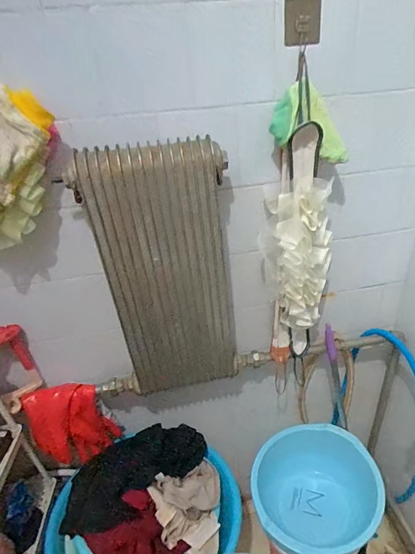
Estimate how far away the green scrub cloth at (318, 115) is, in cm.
67.1
